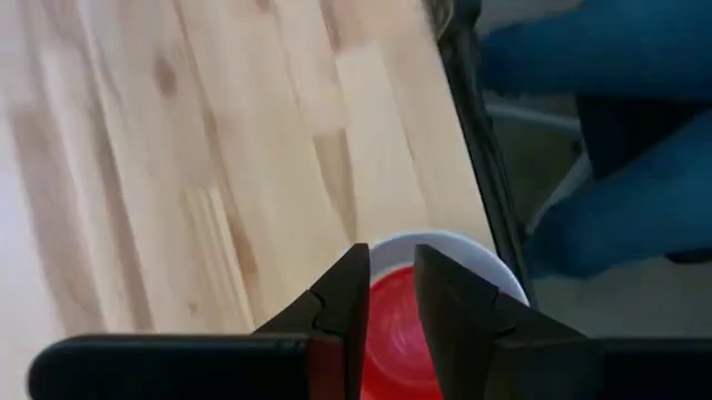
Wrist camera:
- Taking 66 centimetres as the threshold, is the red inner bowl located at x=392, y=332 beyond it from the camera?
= No
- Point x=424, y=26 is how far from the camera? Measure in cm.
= 33.8
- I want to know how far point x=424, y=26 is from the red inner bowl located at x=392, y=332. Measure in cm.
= 27.7
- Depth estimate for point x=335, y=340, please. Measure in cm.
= 5.2
